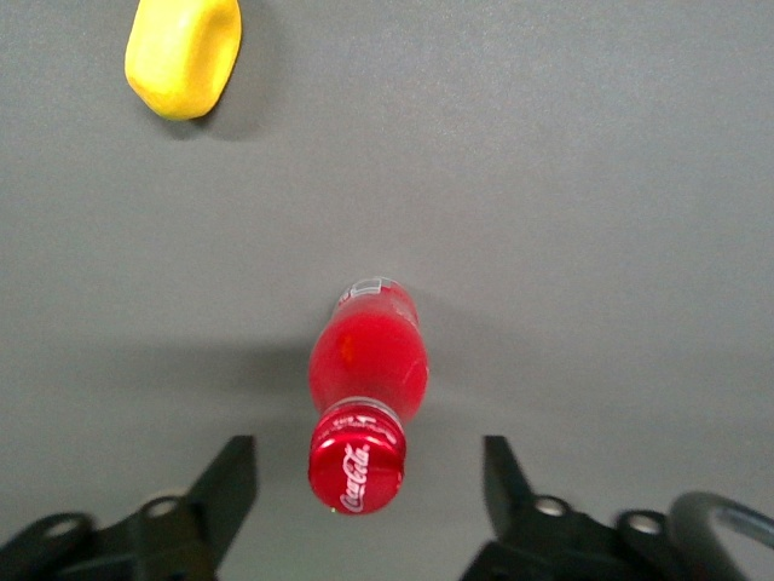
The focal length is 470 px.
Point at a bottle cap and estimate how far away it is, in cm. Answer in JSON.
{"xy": [358, 438], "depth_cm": 11.9}
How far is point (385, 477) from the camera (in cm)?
11.9
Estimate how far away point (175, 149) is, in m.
0.281
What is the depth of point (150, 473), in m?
0.319
